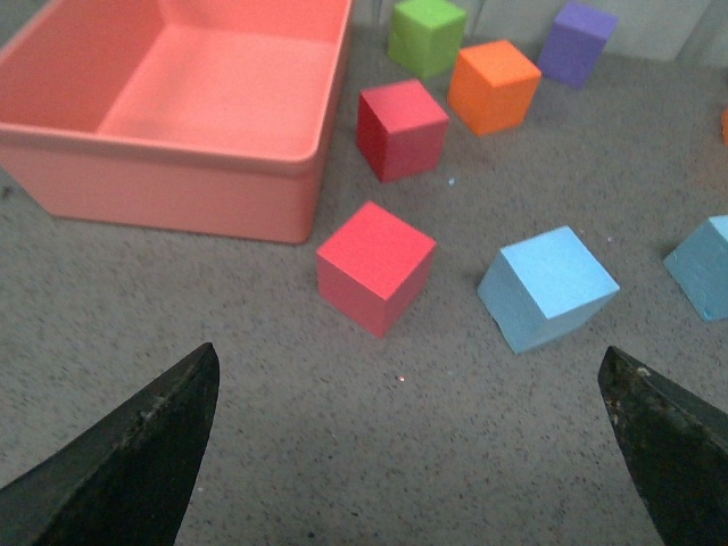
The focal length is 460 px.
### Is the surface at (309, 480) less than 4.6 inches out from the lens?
no

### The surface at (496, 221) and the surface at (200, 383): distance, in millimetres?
about 362 millimetres

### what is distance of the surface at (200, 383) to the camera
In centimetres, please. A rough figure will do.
about 9 centimetres

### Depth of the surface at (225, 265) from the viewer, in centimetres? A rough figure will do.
about 36 centimetres

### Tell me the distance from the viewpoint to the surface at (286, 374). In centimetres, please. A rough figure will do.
about 31 centimetres

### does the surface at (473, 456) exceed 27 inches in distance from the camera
no

